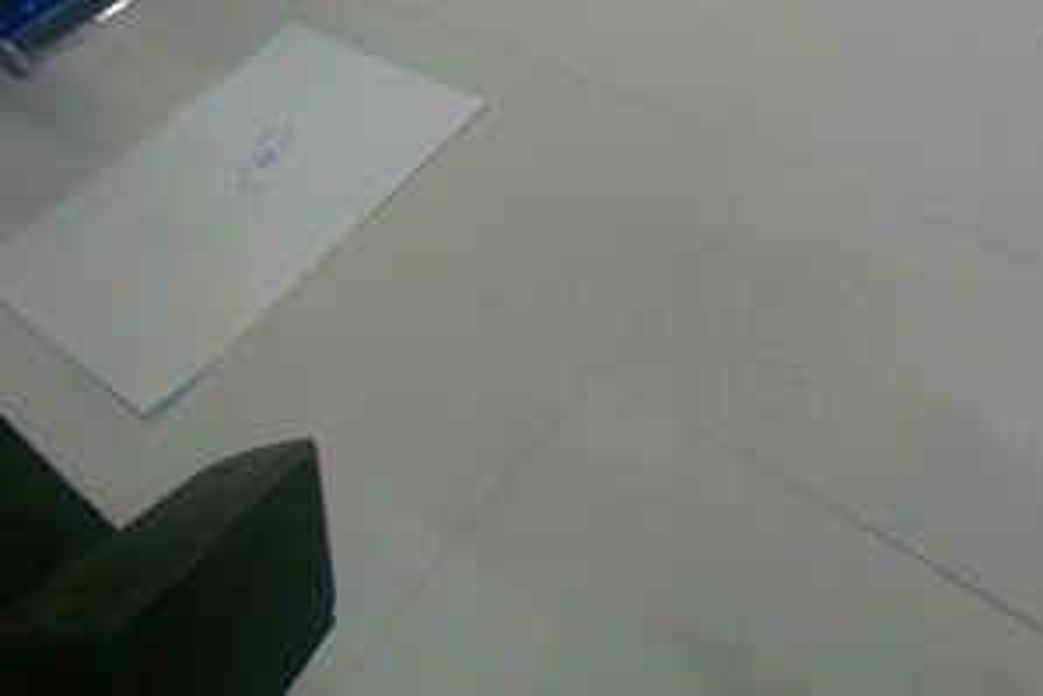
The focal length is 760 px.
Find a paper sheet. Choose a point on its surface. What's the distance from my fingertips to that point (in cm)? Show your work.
Where the fingertips would meet: at (688, 463), depth ≈ 11.2 cm
Paper sheet: at (159, 264), depth ≈ 24.6 cm
Forward = object depth - fingertip depth = 24.6 - 11.2 = 13.4 cm
Right of the fingertips ≈ -16.2 cm
Down from the fingertips ≈ -5.7 cm
Straight-line distance = √(forward² + right² + down²) = √(13.4² + (-16.2)² + (-5.7)²) = 21.8 cm
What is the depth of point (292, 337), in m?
0.224
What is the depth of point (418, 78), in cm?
27.6
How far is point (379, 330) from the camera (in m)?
0.222
